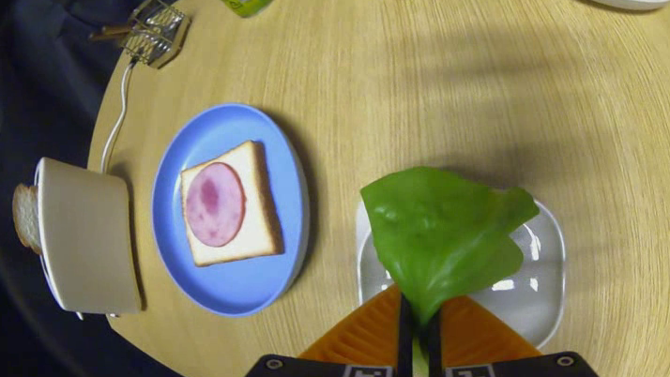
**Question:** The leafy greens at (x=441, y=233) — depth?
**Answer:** 5.1 in

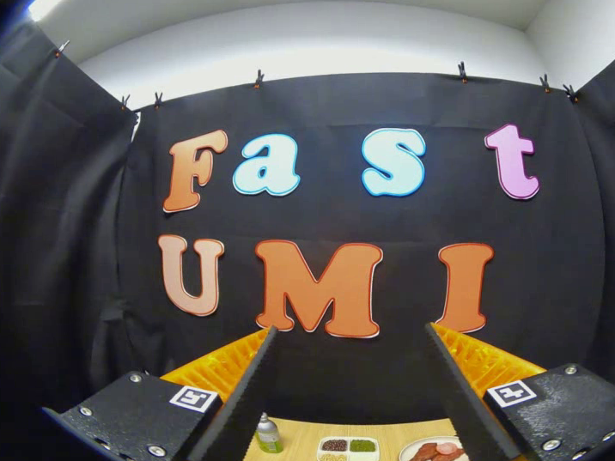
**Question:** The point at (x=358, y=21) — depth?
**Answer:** 52.3 in

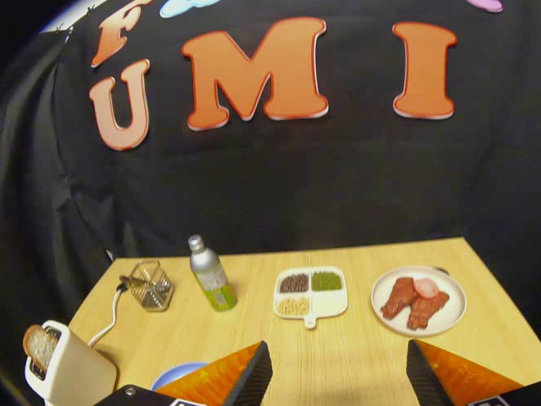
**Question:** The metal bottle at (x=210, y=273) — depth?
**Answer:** 20.1 in

